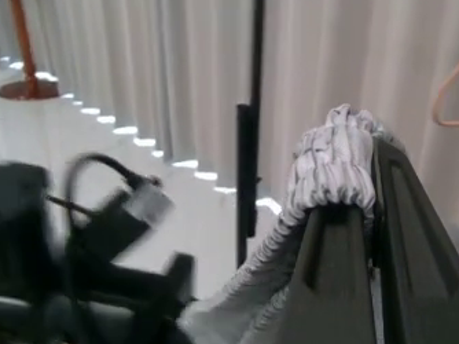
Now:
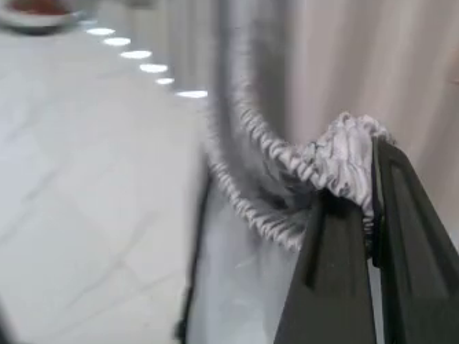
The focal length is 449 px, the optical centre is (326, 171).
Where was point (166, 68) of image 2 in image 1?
[155, 141]
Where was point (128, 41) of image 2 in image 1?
[115, 119]
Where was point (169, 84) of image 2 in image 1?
[162, 156]
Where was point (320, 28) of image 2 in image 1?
[306, 90]
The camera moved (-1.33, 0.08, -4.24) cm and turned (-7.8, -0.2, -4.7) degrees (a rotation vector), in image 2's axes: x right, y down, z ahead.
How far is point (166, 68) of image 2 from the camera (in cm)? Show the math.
In image 1: (155, 141)
Lens distortion: small
With the camera's turn undone = (155, 141) rotated by (7.8, 0.2, 4.7) degrees = (159, 65)
Parallax in x = 159 - 166 = -7 px, too small to triangulate
Depth ≈ 228.7 cm
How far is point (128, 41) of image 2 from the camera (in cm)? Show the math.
In image 1: (115, 119)
Lens distortion: small
With the camera's turn undone = (115, 119) rotated by (7.8, 0.2, 4.7) degrees = (119, 38)
Parallax in x = 119 - 128 = -9 px, too small to triangulate
Depth ≈ 251.6 cm
